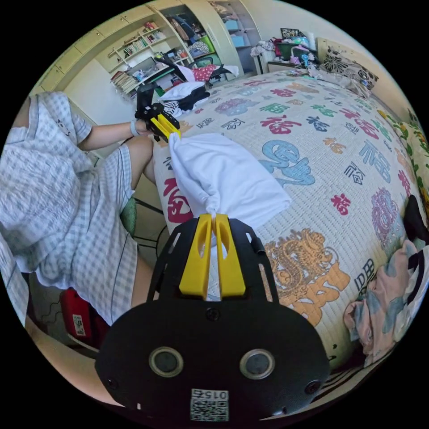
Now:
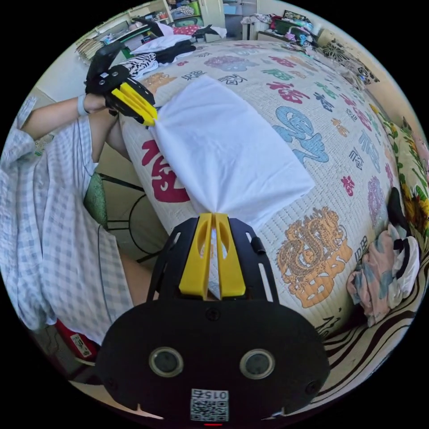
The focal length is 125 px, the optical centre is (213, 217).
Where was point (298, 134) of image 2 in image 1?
[281, 164]
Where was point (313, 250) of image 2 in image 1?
[290, 272]
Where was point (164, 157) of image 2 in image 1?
[176, 191]
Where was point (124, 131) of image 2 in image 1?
[155, 169]
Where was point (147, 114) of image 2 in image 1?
moved
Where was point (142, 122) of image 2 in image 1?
moved
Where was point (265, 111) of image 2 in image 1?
[253, 149]
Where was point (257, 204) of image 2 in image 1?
hidden
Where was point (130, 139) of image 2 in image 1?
[158, 175]
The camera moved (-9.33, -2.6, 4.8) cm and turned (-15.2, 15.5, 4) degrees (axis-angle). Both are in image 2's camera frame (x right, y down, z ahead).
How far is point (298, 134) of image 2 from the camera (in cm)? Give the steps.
Same point in image 1: (281, 164)
Lens distortion: too large to triangulate
Depth: about 18.4 cm
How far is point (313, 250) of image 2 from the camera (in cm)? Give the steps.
Same point in image 1: (290, 272)
Lens distortion: too large to triangulate
Depth: about 16.9 cm
